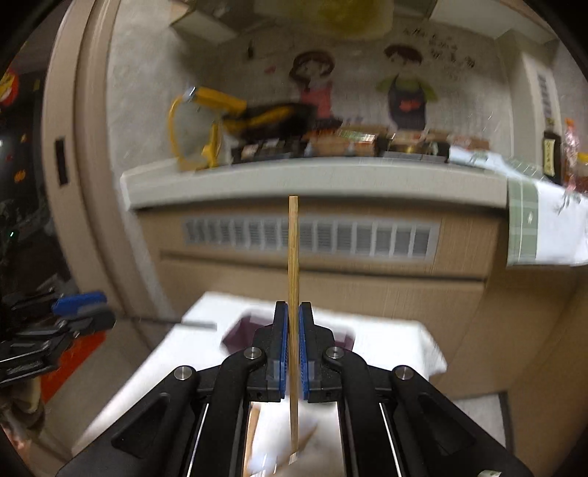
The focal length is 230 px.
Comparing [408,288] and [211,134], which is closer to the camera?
[408,288]

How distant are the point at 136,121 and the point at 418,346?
0.971m

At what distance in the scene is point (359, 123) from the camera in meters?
0.787

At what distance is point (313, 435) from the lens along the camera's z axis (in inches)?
9.80

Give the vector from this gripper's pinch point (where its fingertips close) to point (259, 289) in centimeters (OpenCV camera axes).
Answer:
(-8.4, 6.3, 41.8)

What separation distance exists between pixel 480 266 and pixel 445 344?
23.2 cm

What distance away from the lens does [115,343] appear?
21.80 inches

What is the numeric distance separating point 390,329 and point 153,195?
652 mm

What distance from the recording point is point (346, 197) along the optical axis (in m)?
0.389

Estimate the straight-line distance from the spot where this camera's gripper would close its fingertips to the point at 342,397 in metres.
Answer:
0.070

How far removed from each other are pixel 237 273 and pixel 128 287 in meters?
0.382

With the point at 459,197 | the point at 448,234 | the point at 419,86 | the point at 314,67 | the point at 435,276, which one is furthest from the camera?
the point at 314,67

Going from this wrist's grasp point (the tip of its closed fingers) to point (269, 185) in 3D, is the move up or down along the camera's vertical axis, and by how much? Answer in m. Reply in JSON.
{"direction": "up", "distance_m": 0.152}

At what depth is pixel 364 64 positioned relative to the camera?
0.655 m

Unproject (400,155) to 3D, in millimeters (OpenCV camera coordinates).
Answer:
(285, -251, 518)

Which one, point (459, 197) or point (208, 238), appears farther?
point (208, 238)

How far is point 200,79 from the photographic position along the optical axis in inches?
28.49

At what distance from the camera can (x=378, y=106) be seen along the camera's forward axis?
0.727m

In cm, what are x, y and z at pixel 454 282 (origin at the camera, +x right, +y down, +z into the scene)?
(34.4, 7.1, 38.8)

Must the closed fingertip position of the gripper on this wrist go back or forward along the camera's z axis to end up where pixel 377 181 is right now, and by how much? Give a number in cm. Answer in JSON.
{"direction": "forward", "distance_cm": 20.6}

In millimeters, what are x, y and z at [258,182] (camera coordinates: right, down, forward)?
(-64, -123, 399)

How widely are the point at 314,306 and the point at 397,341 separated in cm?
20.7

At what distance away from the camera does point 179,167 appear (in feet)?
2.239

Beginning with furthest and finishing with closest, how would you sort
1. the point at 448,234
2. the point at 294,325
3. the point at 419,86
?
the point at 419,86, the point at 448,234, the point at 294,325

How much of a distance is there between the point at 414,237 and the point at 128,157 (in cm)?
78.5

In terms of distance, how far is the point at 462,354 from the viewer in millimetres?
444

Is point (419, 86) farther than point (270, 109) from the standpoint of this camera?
Yes
